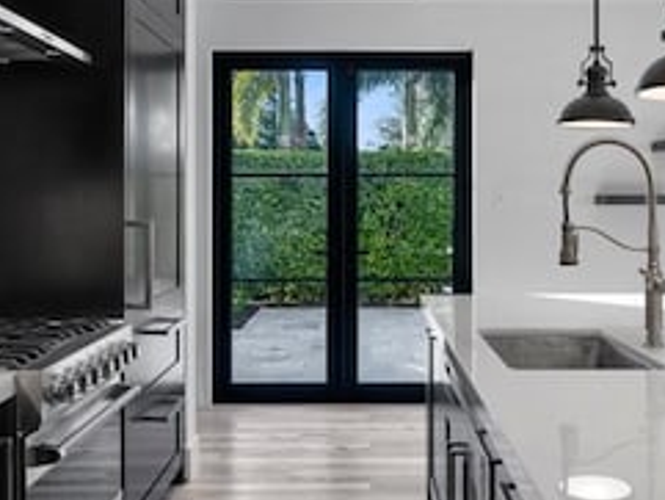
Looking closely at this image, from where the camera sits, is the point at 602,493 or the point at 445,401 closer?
the point at 602,493

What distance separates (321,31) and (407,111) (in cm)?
77

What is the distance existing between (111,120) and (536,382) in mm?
1910

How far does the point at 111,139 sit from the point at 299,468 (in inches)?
81.9

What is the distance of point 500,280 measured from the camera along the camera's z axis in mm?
5949

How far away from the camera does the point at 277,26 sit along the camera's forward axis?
5906 mm

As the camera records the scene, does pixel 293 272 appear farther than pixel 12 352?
Yes

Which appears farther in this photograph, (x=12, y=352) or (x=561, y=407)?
(x=12, y=352)

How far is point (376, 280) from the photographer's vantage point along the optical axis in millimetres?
6050

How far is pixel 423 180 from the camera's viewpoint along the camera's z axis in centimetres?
602

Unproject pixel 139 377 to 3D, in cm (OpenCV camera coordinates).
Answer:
(-70, 46, 335)

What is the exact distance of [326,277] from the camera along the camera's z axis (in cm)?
604

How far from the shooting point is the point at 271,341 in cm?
612

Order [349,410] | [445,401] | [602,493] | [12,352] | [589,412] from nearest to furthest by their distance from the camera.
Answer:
[602,493] → [589,412] → [12,352] → [445,401] → [349,410]

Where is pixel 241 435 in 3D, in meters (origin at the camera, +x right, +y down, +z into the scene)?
(-0.51, 1.05, 5.27)

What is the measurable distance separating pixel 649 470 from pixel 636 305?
237cm

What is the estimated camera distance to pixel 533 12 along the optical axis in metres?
5.89

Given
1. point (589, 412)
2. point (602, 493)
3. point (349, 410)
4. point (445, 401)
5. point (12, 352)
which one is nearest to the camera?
point (602, 493)

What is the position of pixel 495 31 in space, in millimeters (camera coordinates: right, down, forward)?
(1083, -1448, 5905)

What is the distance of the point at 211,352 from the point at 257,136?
1.45 metres

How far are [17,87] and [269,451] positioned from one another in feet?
8.07

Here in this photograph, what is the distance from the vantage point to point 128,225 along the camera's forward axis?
3315mm

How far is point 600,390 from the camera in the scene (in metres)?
1.89
